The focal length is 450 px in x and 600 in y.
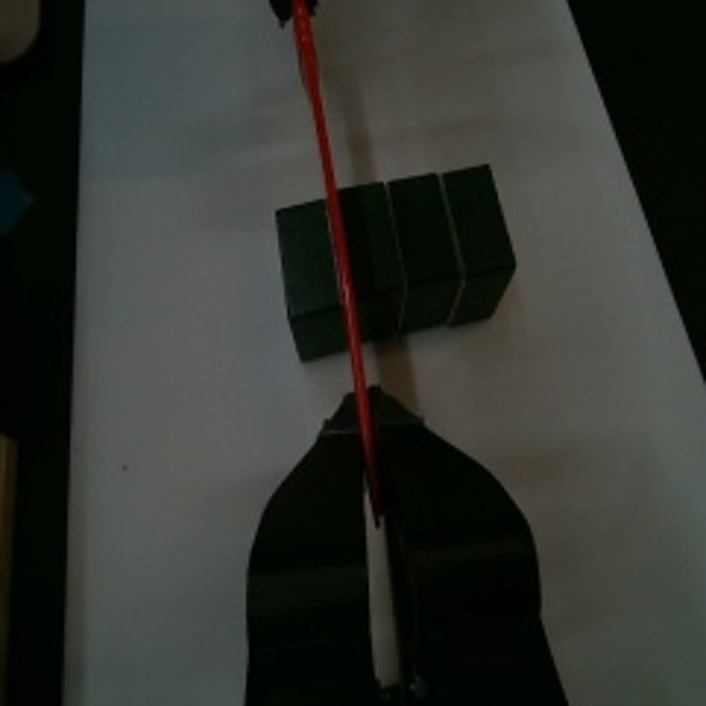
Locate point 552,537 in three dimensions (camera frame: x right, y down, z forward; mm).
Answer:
(72, 50, 161)

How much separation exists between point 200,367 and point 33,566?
0.255ft

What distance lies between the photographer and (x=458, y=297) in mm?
158

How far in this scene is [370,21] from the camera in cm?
21.7

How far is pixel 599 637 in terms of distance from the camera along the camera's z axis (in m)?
0.153

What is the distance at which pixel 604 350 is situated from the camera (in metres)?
0.177

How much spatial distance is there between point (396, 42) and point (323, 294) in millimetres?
122

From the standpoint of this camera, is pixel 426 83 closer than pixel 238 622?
No

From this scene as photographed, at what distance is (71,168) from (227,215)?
0.240 ft

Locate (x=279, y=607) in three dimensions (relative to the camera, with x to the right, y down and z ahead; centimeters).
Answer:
(-1.2, 3.0, 7.1)

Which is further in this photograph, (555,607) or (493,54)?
(493,54)

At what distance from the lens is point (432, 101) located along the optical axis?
0.675 feet

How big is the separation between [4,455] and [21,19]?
161 millimetres

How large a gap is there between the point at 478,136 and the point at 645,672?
0.550 feet

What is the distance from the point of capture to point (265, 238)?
0.190 meters

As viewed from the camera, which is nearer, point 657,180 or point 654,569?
point 654,569

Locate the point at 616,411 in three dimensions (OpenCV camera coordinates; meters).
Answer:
(0.101, 0.017, 0.171)

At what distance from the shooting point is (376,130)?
202 millimetres

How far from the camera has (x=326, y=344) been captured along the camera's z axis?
16.6 cm

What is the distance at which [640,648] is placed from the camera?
15.1cm

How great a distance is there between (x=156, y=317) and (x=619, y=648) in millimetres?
194
